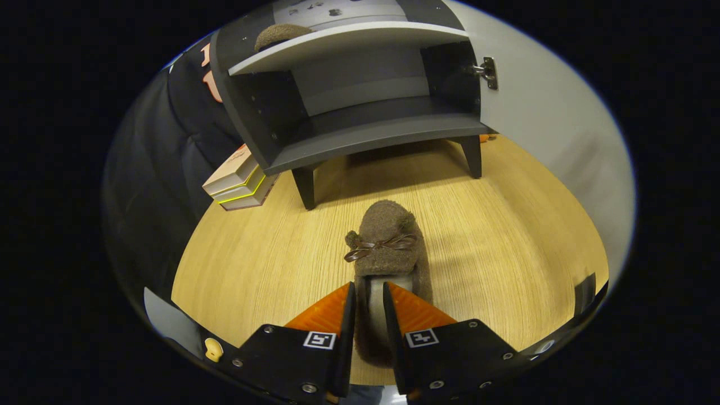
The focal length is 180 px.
(1) Camera-wise, the spot at pixel (250, 219) or the spot at pixel (246, 128), which is closer?
Options: the spot at pixel (246, 128) | the spot at pixel (250, 219)
Solution: the spot at pixel (246, 128)
(2) Camera-wise, the shoe cabinet at pixel (360, 138) or the spot at pixel (398, 280), which is closer?
Options: the spot at pixel (398, 280) | the shoe cabinet at pixel (360, 138)
Solution: the spot at pixel (398, 280)
(3) Camera-wise, the spot at pixel (343, 230) or the spot at pixel (389, 304), which is closer?
Options: the spot at pixel (389, 304) | the spot at pixel (343, 230)
Solution: the spot at pixel (389, 304)
(4) How far does the spot at pixel (380, 116) lie from the point of view of this shot?
Options: 610 mm | 1320 mm | 282 mm
Solution: 282 mm
(5) Give an estimate of the distance between the shoe cabinet at pixel (360, 138) and the spot at pixel (398, 280).
Options: 204 mm | 439 mm
Solution: 204 mm
(6) camera to the spot at pixel (483, 184) distance pls
Options: 135 mm | 192 mm | 273 mm
Solution: 273 mm
